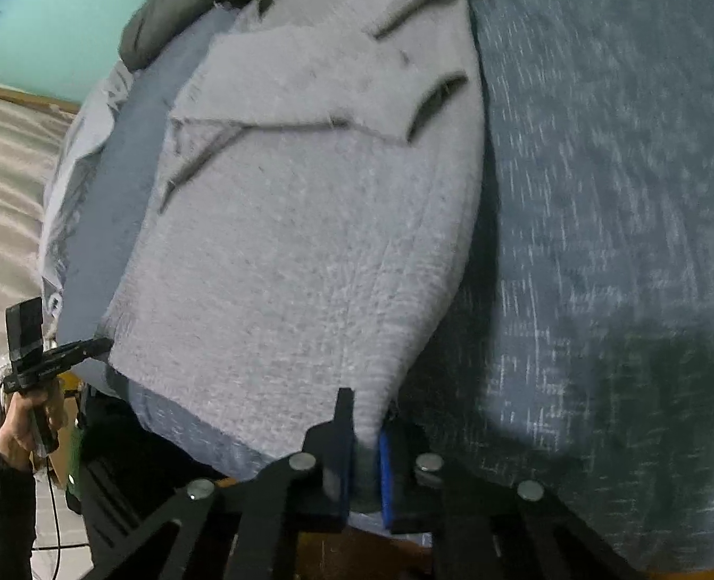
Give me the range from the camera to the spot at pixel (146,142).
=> About 531 millimeters.
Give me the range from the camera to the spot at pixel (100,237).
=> About 579 millimeters.
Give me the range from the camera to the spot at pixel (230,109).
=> About 316 millimeters.
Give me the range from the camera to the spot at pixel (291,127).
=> About 260 millimeters.
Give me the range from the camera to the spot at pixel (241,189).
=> About 275 millimeters.
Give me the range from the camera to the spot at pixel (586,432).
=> About 107 millimeters.
